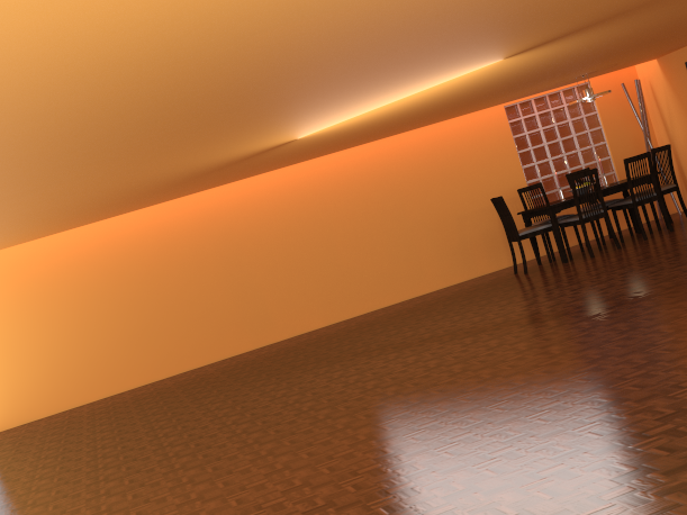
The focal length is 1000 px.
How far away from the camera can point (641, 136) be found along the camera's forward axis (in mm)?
11631

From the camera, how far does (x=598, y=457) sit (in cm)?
342

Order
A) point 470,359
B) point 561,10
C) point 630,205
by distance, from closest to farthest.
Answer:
point 561,10 < point 470,359 < point 630,205

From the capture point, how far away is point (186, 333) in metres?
10.2

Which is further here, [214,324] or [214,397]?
[214,324]

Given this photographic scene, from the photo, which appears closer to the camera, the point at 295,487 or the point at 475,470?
the point at 475,470

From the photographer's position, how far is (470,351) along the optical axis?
6.31 meters

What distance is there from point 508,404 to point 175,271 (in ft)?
20.4

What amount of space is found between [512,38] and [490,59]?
651mm

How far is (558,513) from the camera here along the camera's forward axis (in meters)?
2.99

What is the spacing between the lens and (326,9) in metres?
3.40

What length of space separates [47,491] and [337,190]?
18.6 ft

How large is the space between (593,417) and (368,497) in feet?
3.08

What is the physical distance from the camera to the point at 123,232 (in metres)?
10.1

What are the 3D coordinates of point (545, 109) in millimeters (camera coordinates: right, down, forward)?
(2252, -1651, 11365)

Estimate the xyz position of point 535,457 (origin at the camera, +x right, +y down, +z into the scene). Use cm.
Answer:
(69, 72, 362)

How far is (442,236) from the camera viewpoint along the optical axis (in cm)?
1098

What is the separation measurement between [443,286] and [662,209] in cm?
240

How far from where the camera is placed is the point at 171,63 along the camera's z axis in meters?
3.47

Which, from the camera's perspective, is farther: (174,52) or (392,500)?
(392,500)

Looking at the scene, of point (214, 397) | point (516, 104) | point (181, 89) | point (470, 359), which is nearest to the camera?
point (181, 89)

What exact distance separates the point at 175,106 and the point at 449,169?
6.91 m

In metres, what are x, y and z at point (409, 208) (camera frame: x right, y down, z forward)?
(0.71, -0.53, 10.90)
